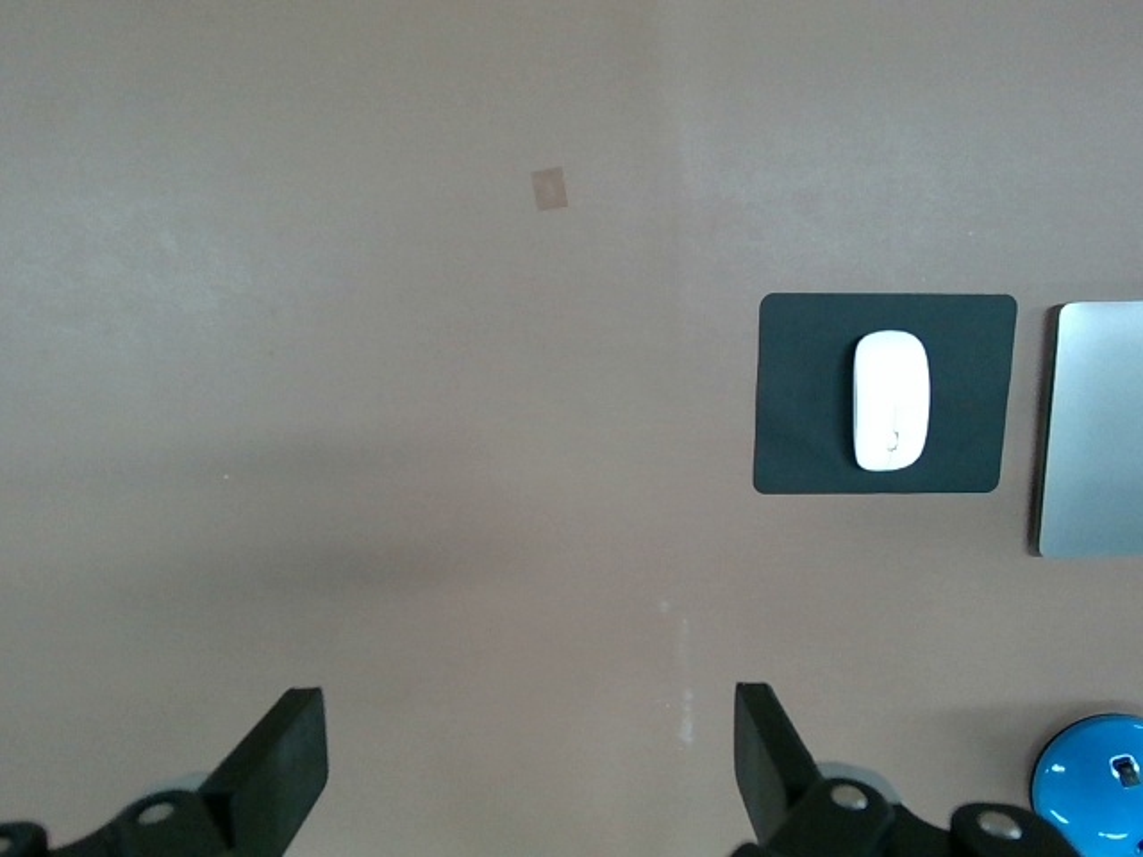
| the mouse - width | 5.9 cm |
